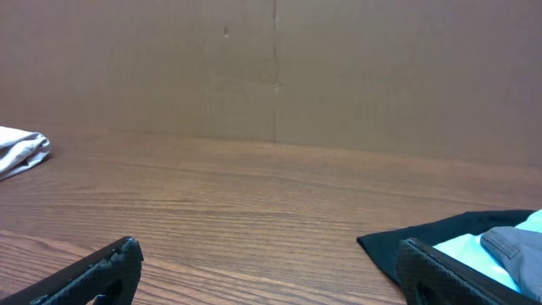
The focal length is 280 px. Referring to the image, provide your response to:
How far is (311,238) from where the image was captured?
36.4 centimetres

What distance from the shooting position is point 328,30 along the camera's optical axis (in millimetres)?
519

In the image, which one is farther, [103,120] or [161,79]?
[103,120]

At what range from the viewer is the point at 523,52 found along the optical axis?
1.553 ft

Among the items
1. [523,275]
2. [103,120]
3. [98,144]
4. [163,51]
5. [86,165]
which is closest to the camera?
[523,275]

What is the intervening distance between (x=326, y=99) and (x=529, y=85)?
0.360 meters

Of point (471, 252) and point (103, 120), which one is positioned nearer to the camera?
point (471, 252)

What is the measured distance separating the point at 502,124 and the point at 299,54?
1.373 feet

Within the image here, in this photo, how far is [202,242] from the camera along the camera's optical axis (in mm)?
355

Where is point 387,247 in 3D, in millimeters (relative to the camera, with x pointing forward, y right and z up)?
(346, 150, -122)

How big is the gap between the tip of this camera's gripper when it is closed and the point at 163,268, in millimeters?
273

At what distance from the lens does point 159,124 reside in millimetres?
684

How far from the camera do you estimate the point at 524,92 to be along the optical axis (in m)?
0.498

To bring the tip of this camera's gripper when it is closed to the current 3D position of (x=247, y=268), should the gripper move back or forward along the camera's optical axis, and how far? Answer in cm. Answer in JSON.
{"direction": "forward", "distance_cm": 22.4}

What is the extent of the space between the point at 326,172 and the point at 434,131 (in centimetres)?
24.6

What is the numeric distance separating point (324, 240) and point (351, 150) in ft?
0.988

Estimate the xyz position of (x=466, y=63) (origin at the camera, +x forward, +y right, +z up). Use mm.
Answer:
(497, 361, 161)

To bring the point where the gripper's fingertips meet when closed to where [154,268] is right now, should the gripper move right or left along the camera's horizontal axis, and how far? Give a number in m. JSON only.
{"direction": "left", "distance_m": 0.132}

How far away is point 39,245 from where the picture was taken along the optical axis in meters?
0.348

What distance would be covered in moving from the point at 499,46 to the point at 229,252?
1.848 ft

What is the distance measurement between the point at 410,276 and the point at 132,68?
69.1cm

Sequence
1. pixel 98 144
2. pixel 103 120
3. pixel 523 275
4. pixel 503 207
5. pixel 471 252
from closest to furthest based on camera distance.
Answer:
pixel 523 275
pixel 471 252
pixel 503 207
pixel 98 144
pixel 103 120

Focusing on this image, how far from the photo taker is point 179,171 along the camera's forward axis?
525 mm

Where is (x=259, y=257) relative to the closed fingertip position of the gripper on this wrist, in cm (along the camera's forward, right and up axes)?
(23.9, -1.1, -9.5)

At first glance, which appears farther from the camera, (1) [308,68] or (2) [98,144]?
(2) [98,144]

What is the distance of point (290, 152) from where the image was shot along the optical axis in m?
0.603

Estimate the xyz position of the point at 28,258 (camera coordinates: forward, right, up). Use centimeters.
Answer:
(32.8, -28.9, -12.9)
